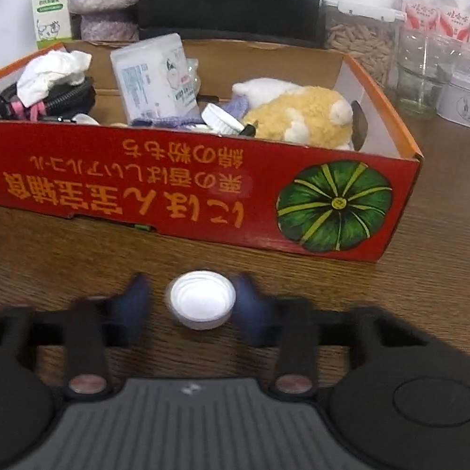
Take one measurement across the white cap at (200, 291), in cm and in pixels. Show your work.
Physical size ~ 2.7 cm
Endpoints: (200, 270), (200, 329)
Size in pixels = 329 - 270 = 59 px
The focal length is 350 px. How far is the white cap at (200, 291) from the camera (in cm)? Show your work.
Depth = focal length * physical size / size in pixels = 350 * 2.7 / 59 = 16.0 cm
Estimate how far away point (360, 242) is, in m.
0.174
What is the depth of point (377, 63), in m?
0.401
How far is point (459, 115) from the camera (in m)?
0.365
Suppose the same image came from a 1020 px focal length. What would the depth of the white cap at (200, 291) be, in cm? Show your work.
Depth = focal length * physical size / size in pixels = 1020 * 2.7 / 59 = 46.7 cm
